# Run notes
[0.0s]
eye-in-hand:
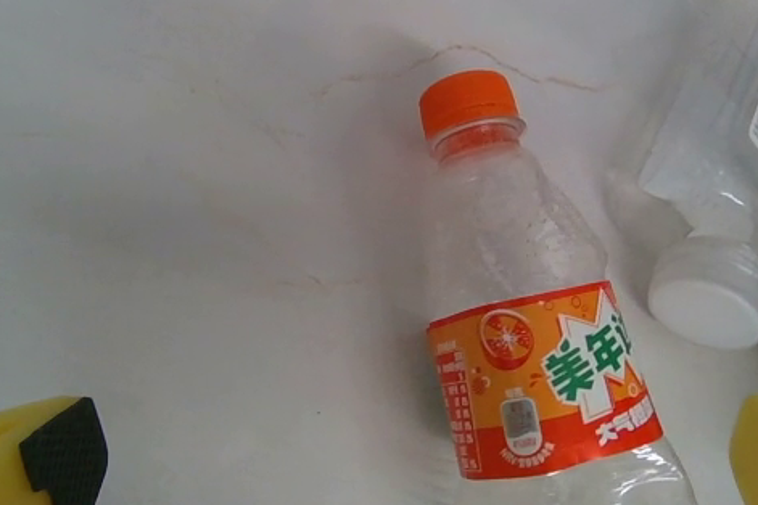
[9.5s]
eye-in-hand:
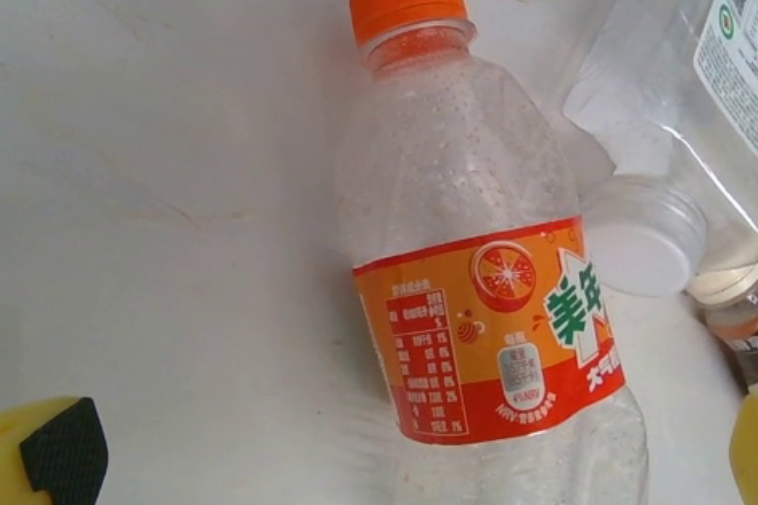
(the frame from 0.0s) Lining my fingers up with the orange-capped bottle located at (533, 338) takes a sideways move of 3 cm to the right.
